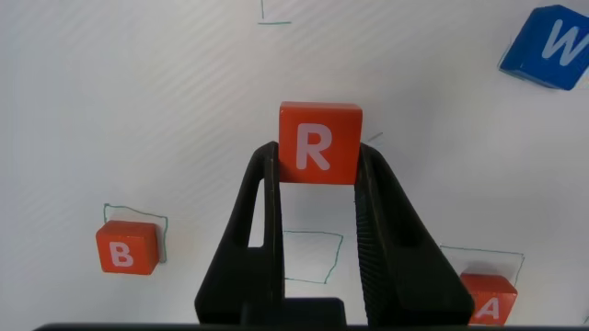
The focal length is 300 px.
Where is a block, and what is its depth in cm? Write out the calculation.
Position in the image: (319, 130)
Opposite edges: (279, 141), (359, 144)
Size in pixels = √((359 - 279)² + (144 - 141)²) = 80 px
Physical size ≈ 2.9 cm
Depth = focal length × physical size / size in pixels = 300 × 2.9 / 80 = 10.9 cm
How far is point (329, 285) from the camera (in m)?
0.202
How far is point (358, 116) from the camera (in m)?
0.104
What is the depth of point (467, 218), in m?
0.183
